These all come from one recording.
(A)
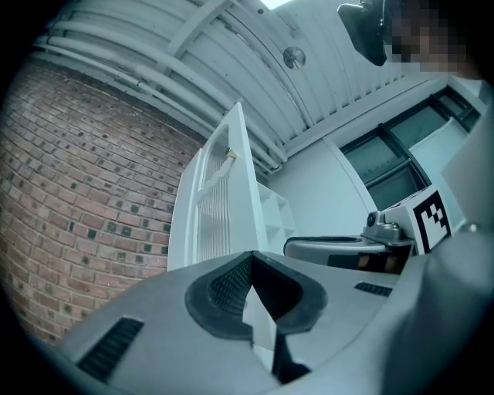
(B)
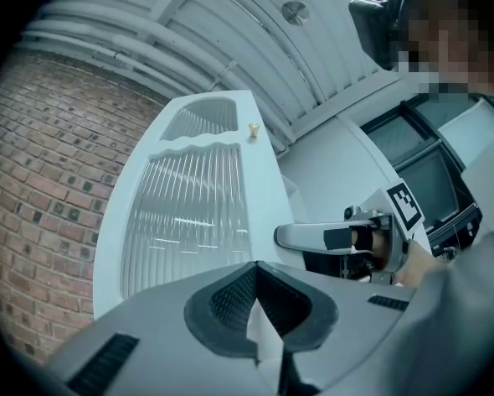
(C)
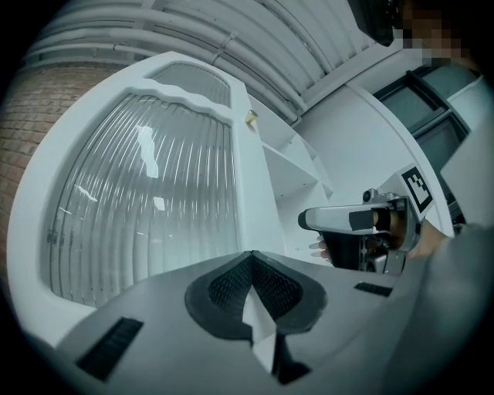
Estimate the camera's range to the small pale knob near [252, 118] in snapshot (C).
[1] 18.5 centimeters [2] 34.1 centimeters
1
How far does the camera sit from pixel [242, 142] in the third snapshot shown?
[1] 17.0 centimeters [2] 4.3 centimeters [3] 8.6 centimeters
1
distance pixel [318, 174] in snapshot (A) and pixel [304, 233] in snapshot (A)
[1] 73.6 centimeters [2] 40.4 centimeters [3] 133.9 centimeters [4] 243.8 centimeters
1
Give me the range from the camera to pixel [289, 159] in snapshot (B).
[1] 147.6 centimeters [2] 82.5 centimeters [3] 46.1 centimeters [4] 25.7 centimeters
1
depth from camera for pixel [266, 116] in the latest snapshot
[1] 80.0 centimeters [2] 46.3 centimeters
2
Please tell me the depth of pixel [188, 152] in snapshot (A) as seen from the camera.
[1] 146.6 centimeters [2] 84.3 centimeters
2
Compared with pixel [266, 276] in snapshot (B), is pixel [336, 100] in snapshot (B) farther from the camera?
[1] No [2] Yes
2
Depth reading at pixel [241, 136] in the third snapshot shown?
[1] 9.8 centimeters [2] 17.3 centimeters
2
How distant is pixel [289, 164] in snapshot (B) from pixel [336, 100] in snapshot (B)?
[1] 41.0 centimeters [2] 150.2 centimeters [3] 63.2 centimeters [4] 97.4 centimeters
4
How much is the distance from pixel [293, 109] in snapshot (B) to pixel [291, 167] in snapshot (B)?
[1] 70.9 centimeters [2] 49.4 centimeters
1
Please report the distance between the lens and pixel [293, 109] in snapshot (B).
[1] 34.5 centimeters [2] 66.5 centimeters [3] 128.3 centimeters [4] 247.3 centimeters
3
